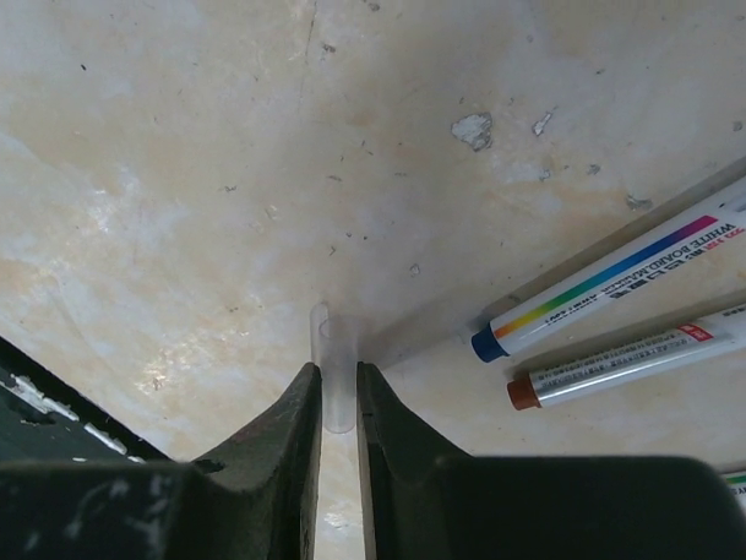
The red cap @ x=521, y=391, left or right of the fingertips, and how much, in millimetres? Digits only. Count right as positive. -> 53
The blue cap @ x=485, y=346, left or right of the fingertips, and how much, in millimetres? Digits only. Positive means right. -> 40
